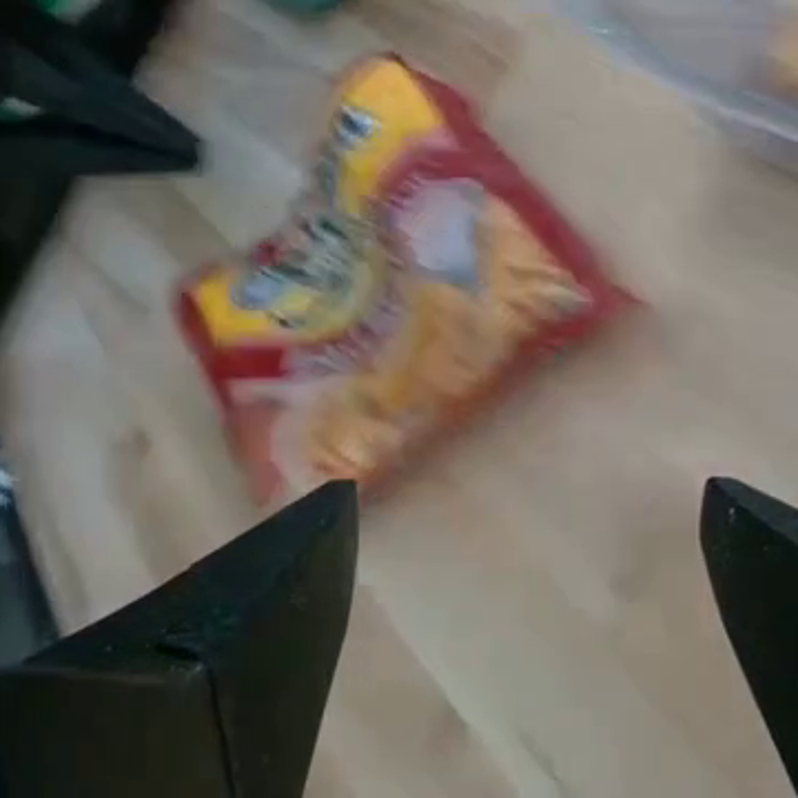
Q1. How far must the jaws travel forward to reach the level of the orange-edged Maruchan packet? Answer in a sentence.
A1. Looking down the gripper's axis, the fingertips are behind the orange-edged Maruchan packet by 4.2 in.

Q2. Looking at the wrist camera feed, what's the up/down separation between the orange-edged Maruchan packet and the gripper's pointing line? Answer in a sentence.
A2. On the wrist cam picture, the orange-edged Maruchan packet is away from where the fingers aim, vertically, by 0.6 in up.

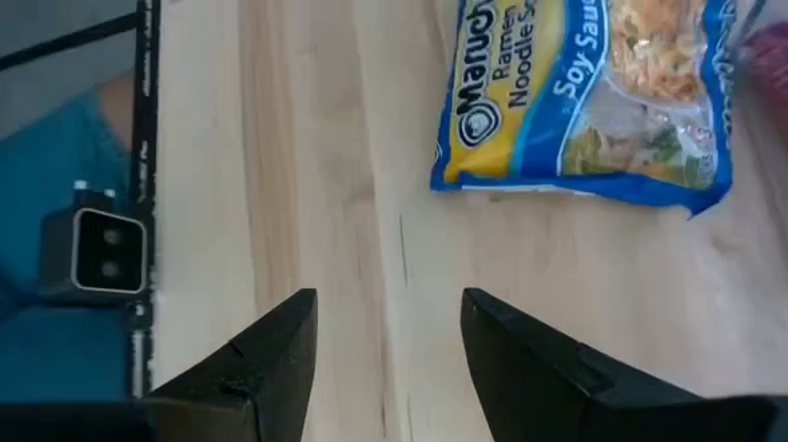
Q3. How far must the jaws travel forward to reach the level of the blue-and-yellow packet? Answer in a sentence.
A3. Looking down the gripper's axis, the fingertips are behind the blue-and-yellow packet by 3.0 in.

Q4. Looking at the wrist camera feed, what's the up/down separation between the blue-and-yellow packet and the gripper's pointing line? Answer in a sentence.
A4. On the wrist cam picture, the blue-and-yellow packet is away from where the fingers aim, vertically, by 1.7 in up.

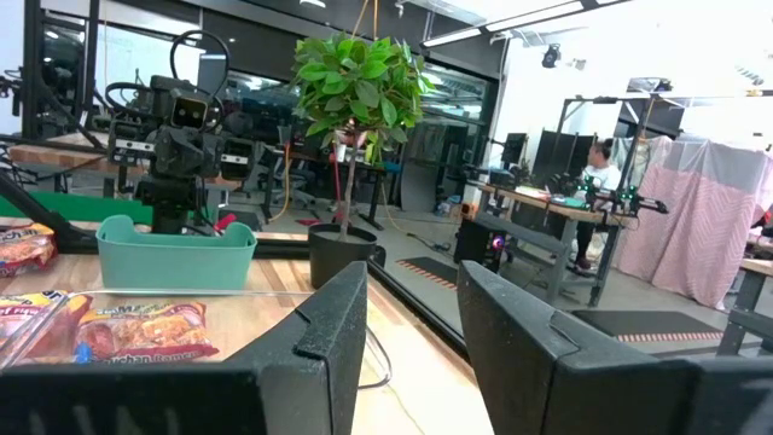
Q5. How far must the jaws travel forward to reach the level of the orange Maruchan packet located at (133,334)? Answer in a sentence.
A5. Looking down the gripper's axis, the fingertips are behind the orange Maruchan packet located at (133,334) by 8.6 in.

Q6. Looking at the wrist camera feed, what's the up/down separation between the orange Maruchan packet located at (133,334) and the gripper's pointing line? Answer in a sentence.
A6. On the wrist cam picture, the orange Maruchan packet located at (133,334) is away from where the fingers aim, vertically, by 7.3 in down.

